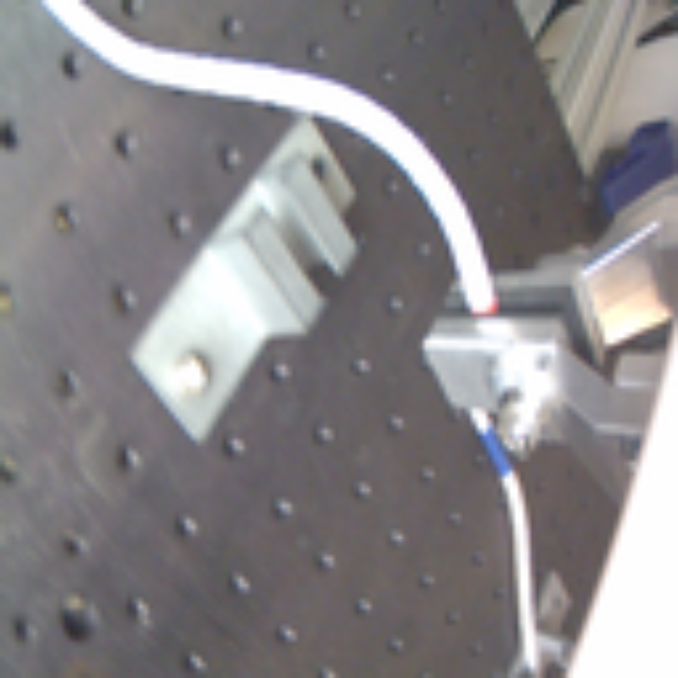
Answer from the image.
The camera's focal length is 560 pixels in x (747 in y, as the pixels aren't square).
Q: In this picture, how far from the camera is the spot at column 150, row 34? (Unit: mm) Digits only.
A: 158
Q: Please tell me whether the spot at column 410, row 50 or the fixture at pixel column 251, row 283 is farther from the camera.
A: spot at column 410, row 50
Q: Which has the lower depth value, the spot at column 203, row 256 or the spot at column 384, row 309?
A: spot at column 203, row 256
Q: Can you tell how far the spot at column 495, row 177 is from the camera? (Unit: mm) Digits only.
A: 255
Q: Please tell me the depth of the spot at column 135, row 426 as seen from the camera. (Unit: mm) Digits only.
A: 156
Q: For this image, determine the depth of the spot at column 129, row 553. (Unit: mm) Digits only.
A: 154
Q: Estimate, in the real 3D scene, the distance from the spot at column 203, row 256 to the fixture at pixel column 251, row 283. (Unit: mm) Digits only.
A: 17
